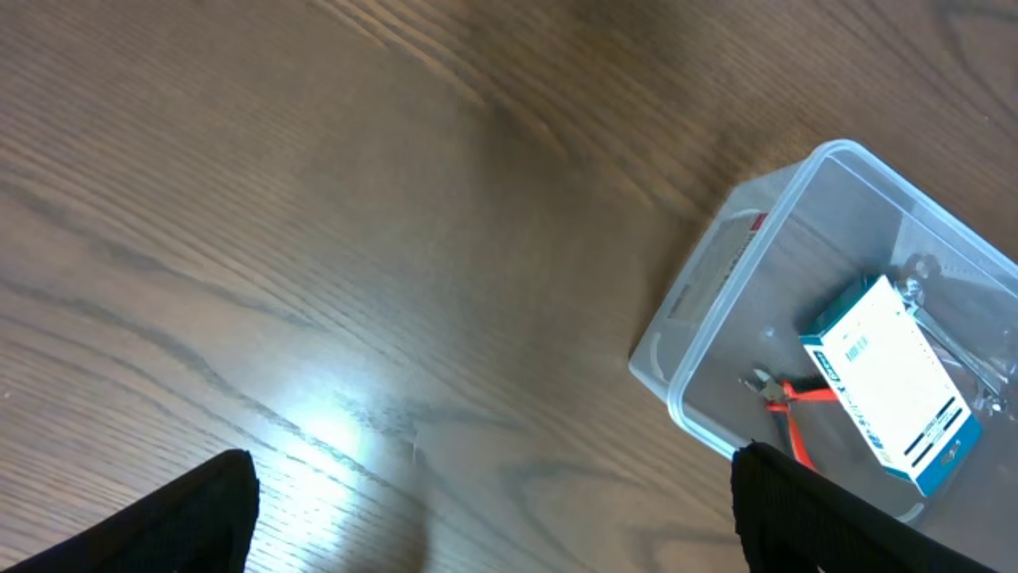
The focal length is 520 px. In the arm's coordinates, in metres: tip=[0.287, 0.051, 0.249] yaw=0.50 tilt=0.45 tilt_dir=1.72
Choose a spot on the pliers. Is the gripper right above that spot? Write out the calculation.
Pliers: at (780, 395)
Where the gripper would land: (447, 324)
Error right in the picture ≈ 0.250 m
Error up in the picture ≈ -0.055 m
Picture right, in the arm's axes = (cos(yaw), sin(yaw)) = (cos(0.50), sin(0.50)) = (0.878, 0.479)
Picture up, in the arm's axes = (-sin(yaw), cos(yaw)) = (-0.479, 0.878)
Move = error right · picture right + error up · picture up = 0.250 · (0.878, 0.479) + (-0.055) · (-0.479, 0.878) = (0.246, 0.071) m
Goal = tip + move = (0.287, 0.051) + (0.246, 0.071) = (0.533, 0.122) m
Length of the move = √(0.246² + 0.071²) = 0.256 m
Lined up (within 0.02 m)? 0.256 ≥ 0.02, so no
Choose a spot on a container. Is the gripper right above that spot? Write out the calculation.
Container: at (824, 223)
Where the gripper would land: (447, 324)
Error right in the picture ≈ 0.279 m
Error up in the picture ≈ 0.075 m
Picture right, in the arm's axes = (cos(yaw), sin(yaw)) = (cos(0.50), sin(0.50)) = (0.878, 0.479)
Picture up, in the arm's axes = (-sin(yaw), cos(yaw)) = (-0.479, 0.878)
Move = error right · picture right + error up · picture up = 0.279 · (0.878, 0.479) + 0.075 · (-0.479, 0.878) = (0.209, 0.199) m
Goal = tip + move = (0.287, 0.051) + (0.209, 0.199) = (0.496, 0.250) m
Length of the move = √(0.209² + 0.199²) = 0.289 m
Lined up (within 0.02 m)? 0.289 ≥ 0.02, so no
